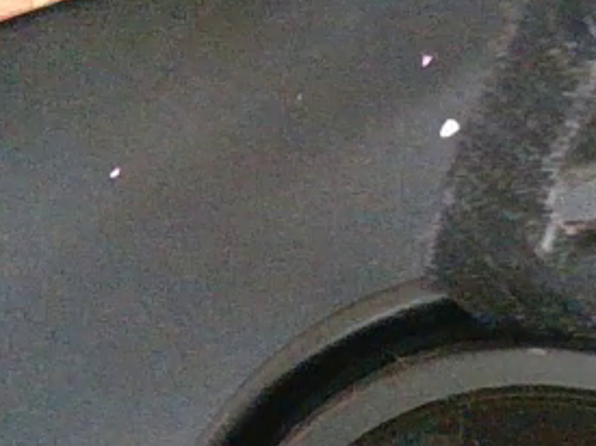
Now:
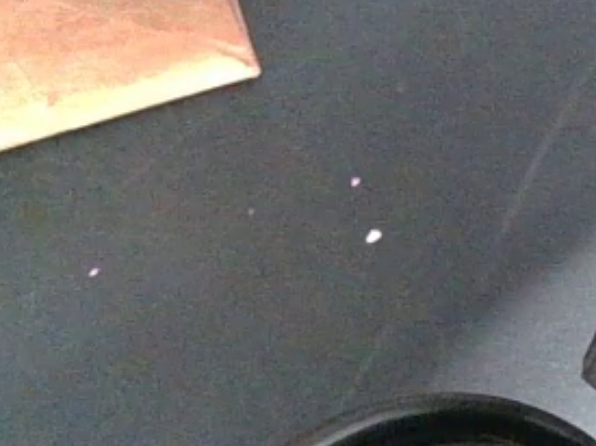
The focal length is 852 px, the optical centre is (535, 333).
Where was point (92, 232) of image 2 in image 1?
[110, 124]
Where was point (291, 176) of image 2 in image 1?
[347, 54]
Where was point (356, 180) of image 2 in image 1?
[427, 59]
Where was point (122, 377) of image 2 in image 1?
[152, 299]
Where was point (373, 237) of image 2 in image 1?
[448, 130]
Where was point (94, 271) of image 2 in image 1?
[114, 172]
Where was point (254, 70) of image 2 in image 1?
out of view
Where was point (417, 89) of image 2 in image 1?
out of view
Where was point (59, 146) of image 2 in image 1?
[66, 16]
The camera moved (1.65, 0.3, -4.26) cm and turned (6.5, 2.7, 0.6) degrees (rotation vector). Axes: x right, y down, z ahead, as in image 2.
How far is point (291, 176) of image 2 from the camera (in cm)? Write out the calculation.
Match in image 1: (347, 54)
Lens distortion: small
Corrected for the turn = (347, 54) rotated by (-6.5, -2.7, -0.6) degrees = (308, 157)
Parallax in y = 157 − 176 = -19 px
Pixels from centre = 157 − 333 = -176 px
Depth = (focal length × move down − pixels from centre × move ahead) / parallax = (852 × 0.3 − (-176) × (-4.26)) / (-19) = (255.6 − 749.76) / (-19) = -494.16 / (-19) = 26.0 cm
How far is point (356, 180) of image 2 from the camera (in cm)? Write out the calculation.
Match in image 1: (427, 59)
Lens distortion: small
Corrected for the turn = (427, 59) rotated by (-6.5, -2.7, -0.6) degrees = (387, 162)
Parallax in x = 387 − 356 = 31 px
Pixels from centre = 387 − 535 = -148 px
Depth = (focal length × move right − pixels from centre × move ahead) / parallax = (852 × 1.65 − (-148) × (-4.26)) / 31 = (1405.8 − 630.48) / 31 = 775.32 / 31 = 25.0 cm
